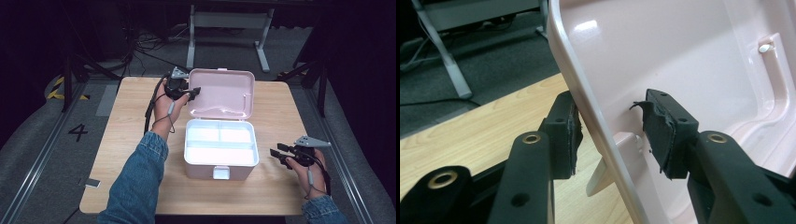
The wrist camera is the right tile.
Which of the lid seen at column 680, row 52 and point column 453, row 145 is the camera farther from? point column 453, row 145
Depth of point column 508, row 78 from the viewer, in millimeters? 1345 millimeters
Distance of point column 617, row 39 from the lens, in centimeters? 13.7 centimeters
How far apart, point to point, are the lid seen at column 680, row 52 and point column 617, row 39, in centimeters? 6.7 centimeters
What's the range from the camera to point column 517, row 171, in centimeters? 6.0 centimeters
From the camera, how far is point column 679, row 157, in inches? 3.3 inches
